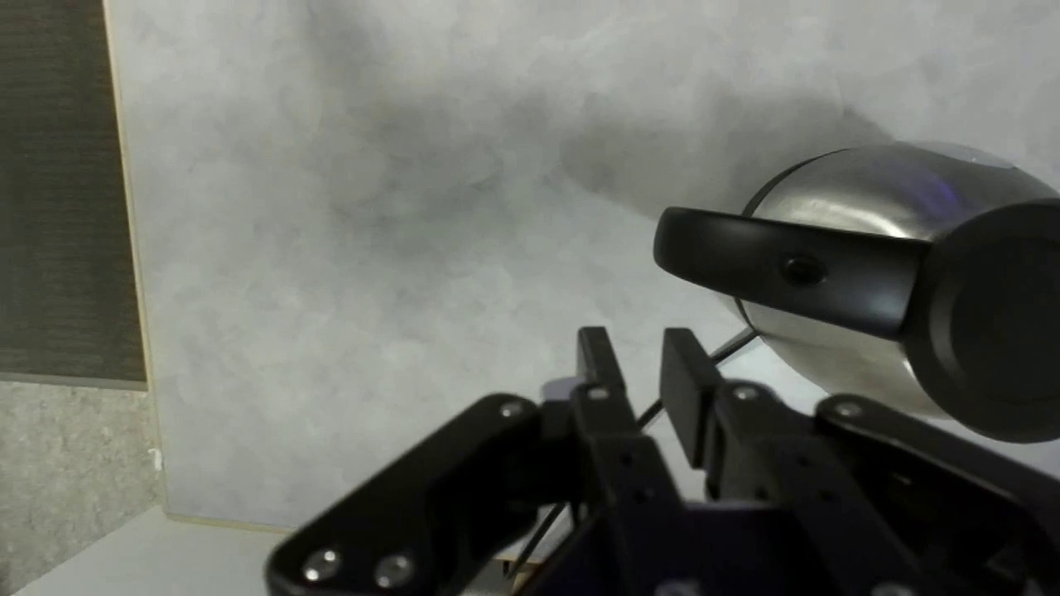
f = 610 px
[INFO] the black handle located at <833, 276> est. width: 3.6 centimetres
[INFO] lens-to-lid located at <980, 328> distance: 24.8 centimetres
[INFO] the lid located at <980, 328> → the black handle located at <833, 276> length: 6.3 centimetres
[INFO] distance from camera to the black handle located at <833, 276>: 24.9 centimetres
[INFO] the electric kettle located at <884, 257> distance from lens: 24.7 centimetres
